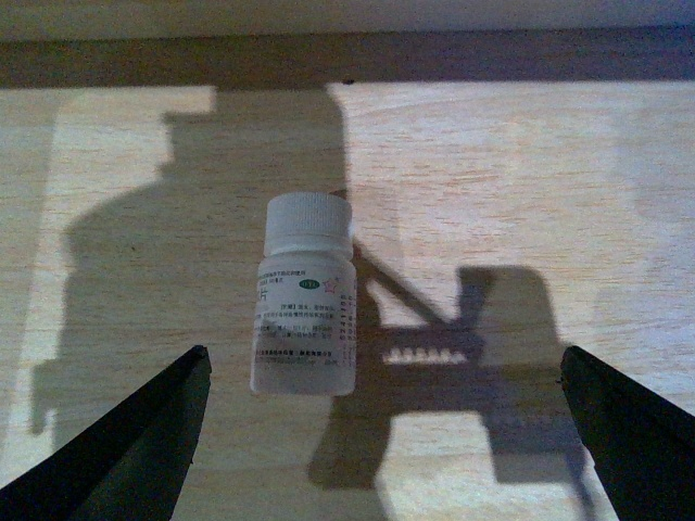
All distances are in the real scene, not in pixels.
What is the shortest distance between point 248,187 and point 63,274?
0.071 m

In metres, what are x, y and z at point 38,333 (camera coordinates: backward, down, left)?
(-0.144, 0.023, 0.104)

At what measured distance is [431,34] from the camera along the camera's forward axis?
0.563ft

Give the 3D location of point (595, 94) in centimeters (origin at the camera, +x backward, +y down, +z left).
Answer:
(-16.2, -6.5, -9.4)

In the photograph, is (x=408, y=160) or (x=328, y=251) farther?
(x=408, y=160)

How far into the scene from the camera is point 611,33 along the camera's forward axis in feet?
0.558

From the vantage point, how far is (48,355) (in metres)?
0.142

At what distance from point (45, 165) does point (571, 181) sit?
0.193m

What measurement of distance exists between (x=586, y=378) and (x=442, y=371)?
52 millimetres

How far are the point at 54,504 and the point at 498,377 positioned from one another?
119 mm

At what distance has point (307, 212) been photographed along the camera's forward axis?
12.3 cm

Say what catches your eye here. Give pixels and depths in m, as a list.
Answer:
- pale drawer floor [521,195]: 0.153 m
- small white medicine bottle [305,299]: 0.118 m

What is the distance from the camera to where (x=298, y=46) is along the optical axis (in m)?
0.171

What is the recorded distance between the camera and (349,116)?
162 mm

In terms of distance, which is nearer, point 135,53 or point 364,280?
point 364,280

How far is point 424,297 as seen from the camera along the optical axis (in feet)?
0.474

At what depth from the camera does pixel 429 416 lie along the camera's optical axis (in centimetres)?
13.4
